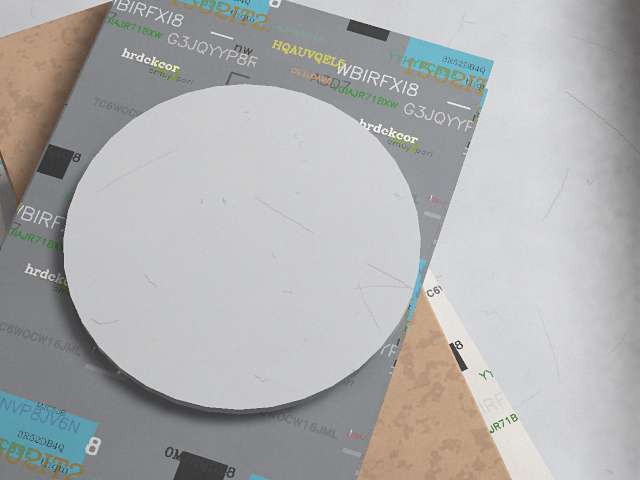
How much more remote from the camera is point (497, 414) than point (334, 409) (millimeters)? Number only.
119
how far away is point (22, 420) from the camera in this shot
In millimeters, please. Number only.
445
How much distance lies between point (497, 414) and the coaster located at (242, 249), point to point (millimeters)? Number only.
145
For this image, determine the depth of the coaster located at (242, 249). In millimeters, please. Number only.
463
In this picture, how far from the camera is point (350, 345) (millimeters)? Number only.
451
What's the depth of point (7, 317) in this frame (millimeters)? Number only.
458
